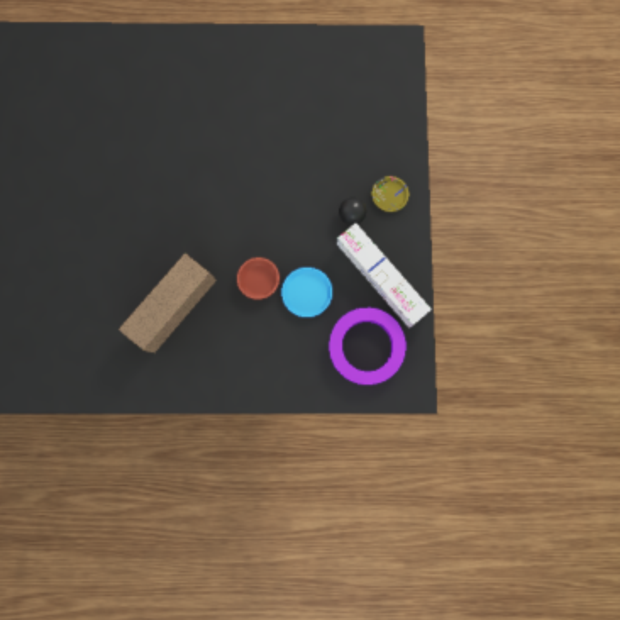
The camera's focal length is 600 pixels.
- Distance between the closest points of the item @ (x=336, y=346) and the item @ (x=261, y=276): 11 centimeters
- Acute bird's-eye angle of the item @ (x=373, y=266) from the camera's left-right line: 50°
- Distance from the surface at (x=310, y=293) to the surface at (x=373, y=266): 11 centimeters
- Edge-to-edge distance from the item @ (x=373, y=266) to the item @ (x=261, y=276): 10 centimeters
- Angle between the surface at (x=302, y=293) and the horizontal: 0°
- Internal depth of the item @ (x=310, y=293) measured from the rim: 1 centimeter
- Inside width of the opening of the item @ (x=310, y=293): 7 centimeters
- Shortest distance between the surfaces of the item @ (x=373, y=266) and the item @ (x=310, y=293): 5 centimeters
